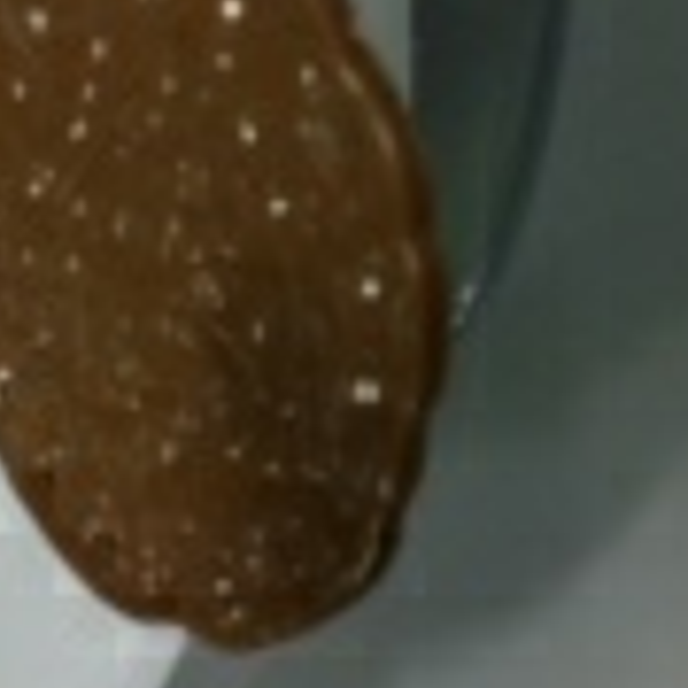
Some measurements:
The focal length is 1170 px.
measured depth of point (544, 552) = 0.214 metres
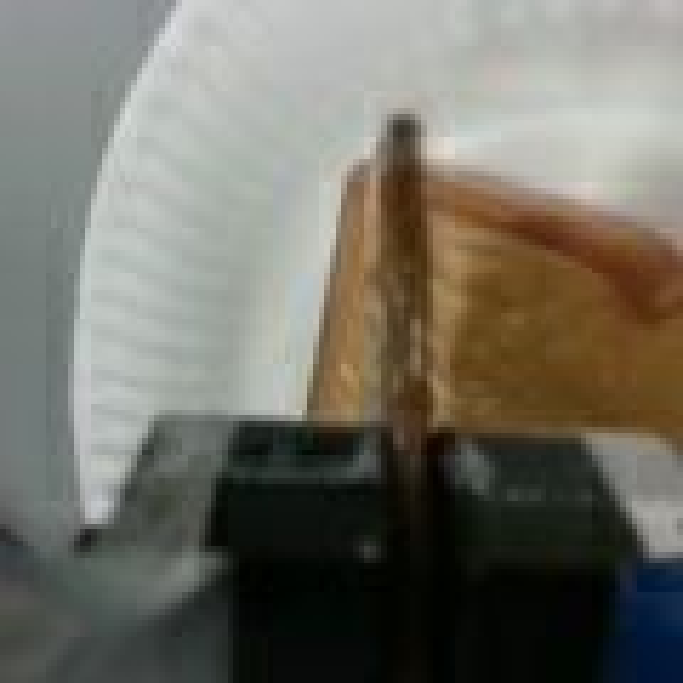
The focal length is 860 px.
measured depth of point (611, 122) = 0.127 metres
